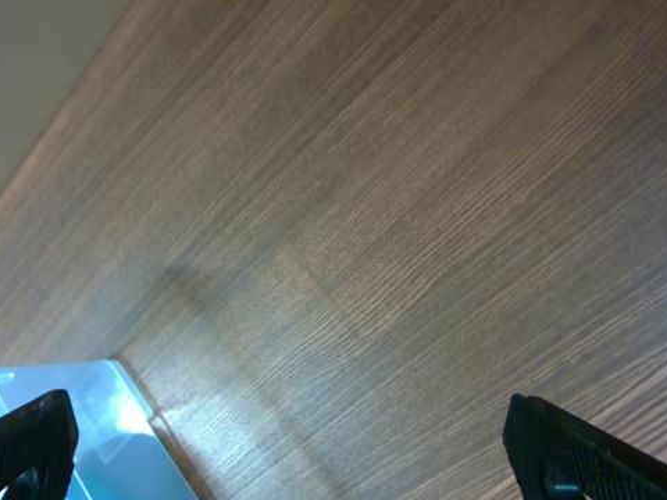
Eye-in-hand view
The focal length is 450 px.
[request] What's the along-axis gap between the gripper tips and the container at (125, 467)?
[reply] 16.9 centimeters ahead.
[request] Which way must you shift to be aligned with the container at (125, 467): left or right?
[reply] My answer: left.
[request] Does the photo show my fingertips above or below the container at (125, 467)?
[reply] The fingertips appear above the container at (125, 467) in the photo.
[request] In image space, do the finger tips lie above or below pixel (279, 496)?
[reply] In the photo, the finger tips are above pixel (279, 496).
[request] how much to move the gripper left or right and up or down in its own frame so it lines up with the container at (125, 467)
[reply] You'd move 13.6 centimeters left and 22.4 centimeters down.
